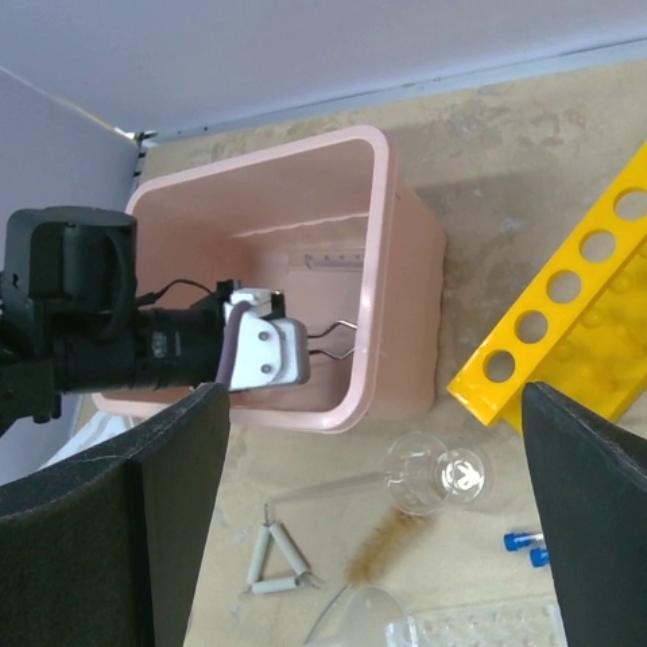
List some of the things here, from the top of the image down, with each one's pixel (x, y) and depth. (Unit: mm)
1. pink plastic bin: [328, 221]; 543 mm
2. brown bristle brush: [391, 535]; 485 mm

